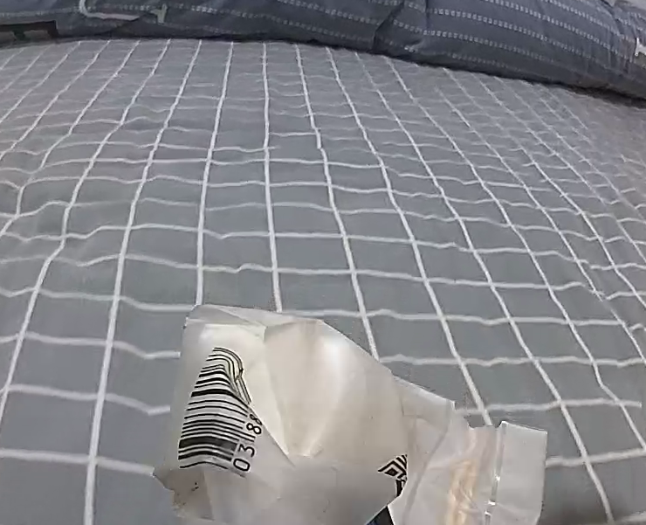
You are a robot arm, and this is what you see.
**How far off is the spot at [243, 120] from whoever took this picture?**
54.2 centimetres

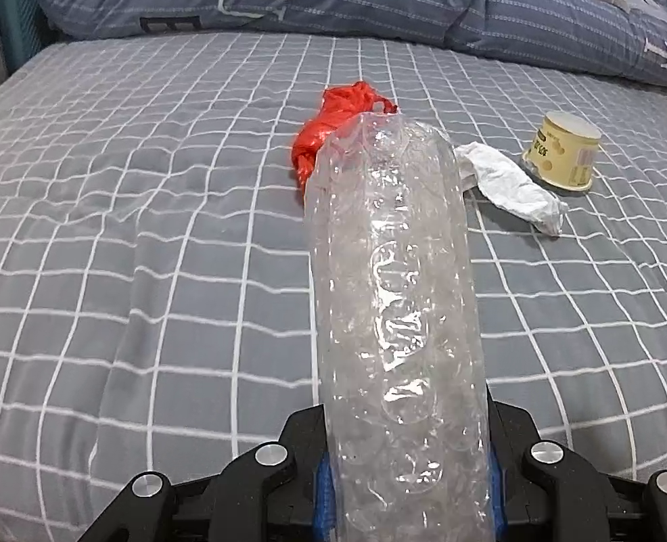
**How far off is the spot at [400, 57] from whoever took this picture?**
69.6 centimetres

